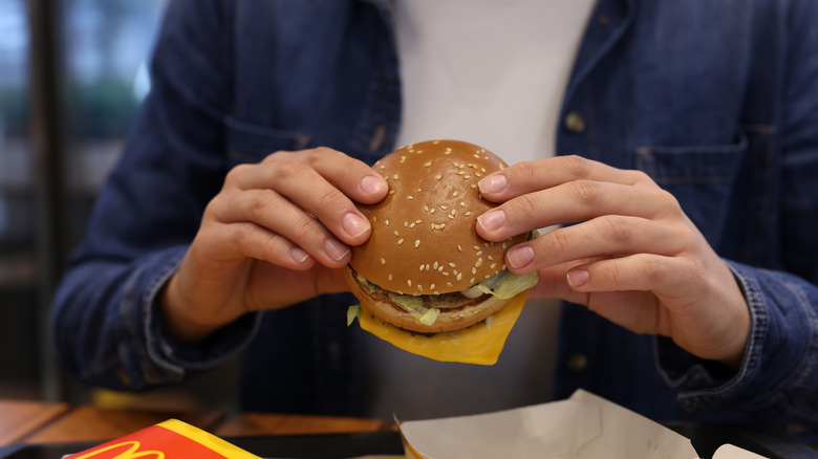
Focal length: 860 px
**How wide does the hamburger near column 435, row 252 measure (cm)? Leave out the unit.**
10.9

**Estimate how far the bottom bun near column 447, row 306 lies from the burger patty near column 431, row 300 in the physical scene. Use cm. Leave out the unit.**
0.9

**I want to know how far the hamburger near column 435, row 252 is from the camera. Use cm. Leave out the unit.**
42.4

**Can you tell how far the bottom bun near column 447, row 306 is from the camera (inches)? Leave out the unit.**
17.4

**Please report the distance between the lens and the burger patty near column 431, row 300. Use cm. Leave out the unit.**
44.4

